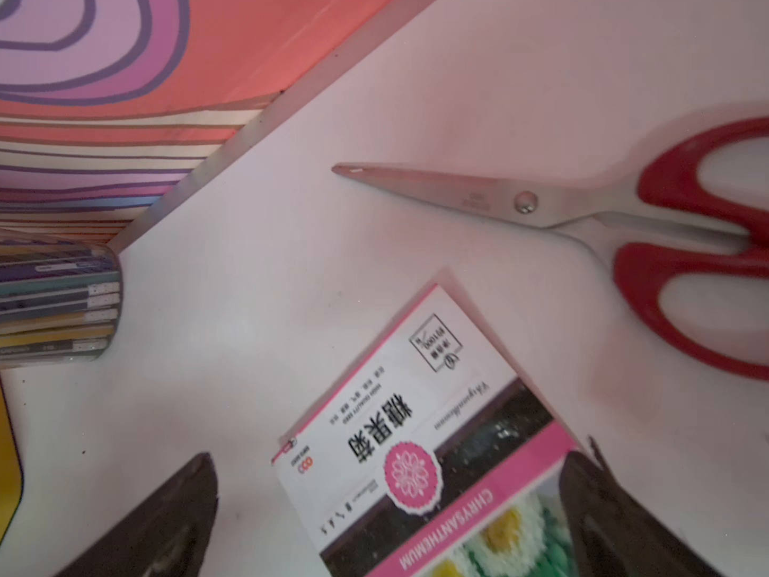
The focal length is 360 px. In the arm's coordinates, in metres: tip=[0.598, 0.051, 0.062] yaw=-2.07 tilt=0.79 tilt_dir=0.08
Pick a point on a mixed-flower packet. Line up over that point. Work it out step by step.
Mixed-flower packet: at (417, 469)
Where the gripper would land: (453, 433)
Offset right in the image ≈ -0.015 m
Offset up in the image ≈ -0.015 m
Image right, in the arm's axes = (cos(yaw), sin(yaw)) = (cos(-2.07), sin(-2.07)) = (-0.479, -0.878)
Image up, in the arm's axes = (-sin(yaw), cos(yaw)) = (0.878, -0.479)
Move = offset right * image right + offset up * image up = -0.015 * (-0.479, -0.878) + (-0.015) * (0.878, -0.479) = (-0.006, 0.020) m
Target = tip + move = (0.598, 0.051) + (-0.006, 0.020) = (0.592, 0.071) m
Length of the move = sqrt((-0.006)^2 + 0.020^2) = 0.021 m
Lined up before the move (within 0.02 m)? 0.021 >= 0.02, so no
